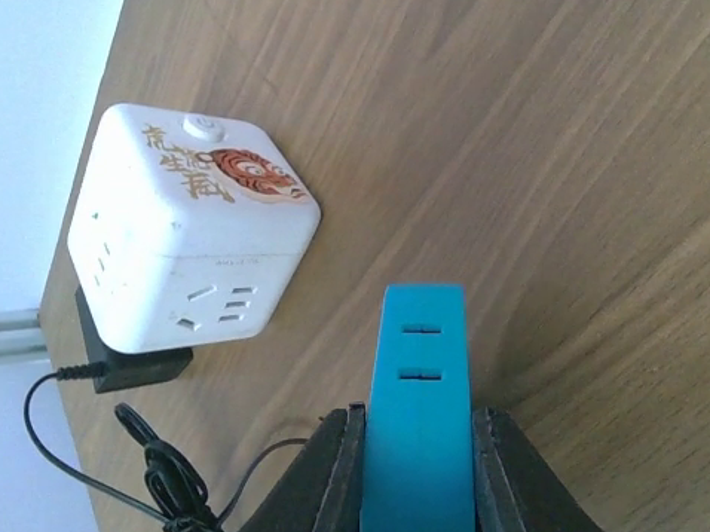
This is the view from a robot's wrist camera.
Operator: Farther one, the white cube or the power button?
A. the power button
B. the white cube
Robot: A
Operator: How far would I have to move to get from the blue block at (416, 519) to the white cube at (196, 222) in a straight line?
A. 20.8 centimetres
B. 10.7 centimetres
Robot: B
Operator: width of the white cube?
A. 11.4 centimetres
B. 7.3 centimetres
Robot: B
